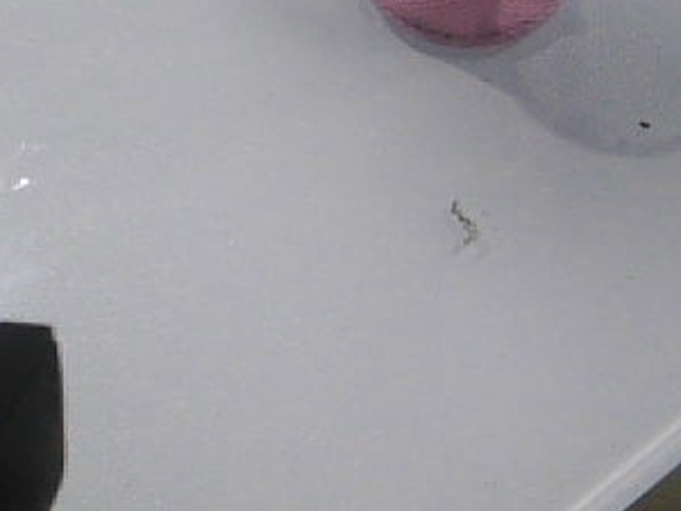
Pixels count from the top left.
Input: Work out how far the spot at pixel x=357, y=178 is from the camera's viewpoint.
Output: 38.8 centimeters.
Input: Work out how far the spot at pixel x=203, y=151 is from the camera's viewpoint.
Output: 39.6 centimeters.
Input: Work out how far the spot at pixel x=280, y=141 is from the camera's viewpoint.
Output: 39.6 centimeters.
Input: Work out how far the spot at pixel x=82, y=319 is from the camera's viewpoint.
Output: 37.3 centimeters.
